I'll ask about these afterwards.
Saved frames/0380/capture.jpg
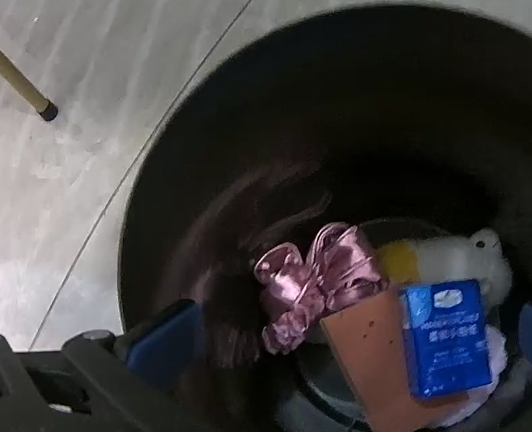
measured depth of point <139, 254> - 203 mm
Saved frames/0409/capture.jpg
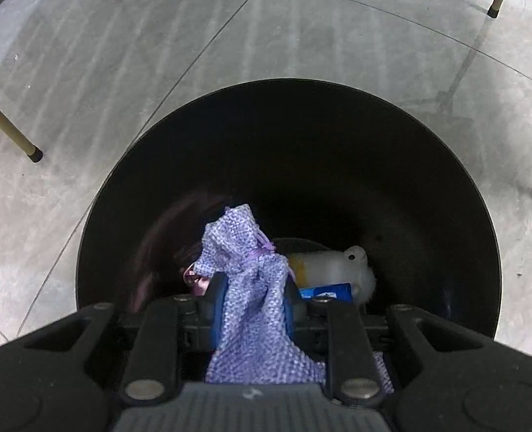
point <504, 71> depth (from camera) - 537 mm
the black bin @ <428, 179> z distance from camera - 208 mm
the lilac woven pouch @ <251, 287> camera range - 135 mm
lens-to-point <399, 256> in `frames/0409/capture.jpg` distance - 296 mm
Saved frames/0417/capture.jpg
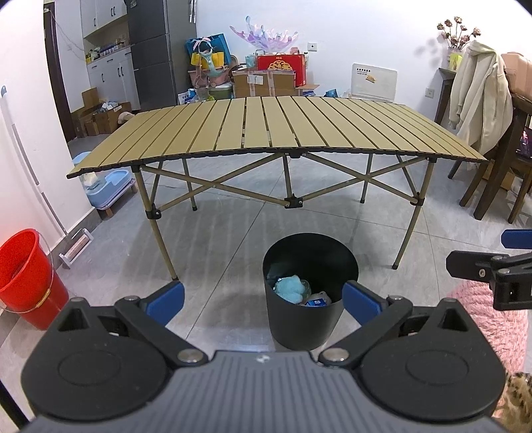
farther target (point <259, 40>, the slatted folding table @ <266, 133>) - point <259, 40>
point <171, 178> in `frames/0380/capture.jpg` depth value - 219 mm
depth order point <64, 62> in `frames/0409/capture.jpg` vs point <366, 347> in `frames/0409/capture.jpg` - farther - point <64, 62> in `frames/0409/capture.jpg`
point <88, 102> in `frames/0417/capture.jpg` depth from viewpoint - 2595 mm
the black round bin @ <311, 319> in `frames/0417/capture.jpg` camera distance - 513 mm
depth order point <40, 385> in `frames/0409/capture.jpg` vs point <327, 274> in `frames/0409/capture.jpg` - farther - point <327, 274> in `frames/0409/capture.jpg`
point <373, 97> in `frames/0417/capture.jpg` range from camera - 2050 mm
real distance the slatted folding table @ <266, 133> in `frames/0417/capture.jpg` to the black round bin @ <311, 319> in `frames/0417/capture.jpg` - 442 mm
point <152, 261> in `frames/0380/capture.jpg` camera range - 212 mm
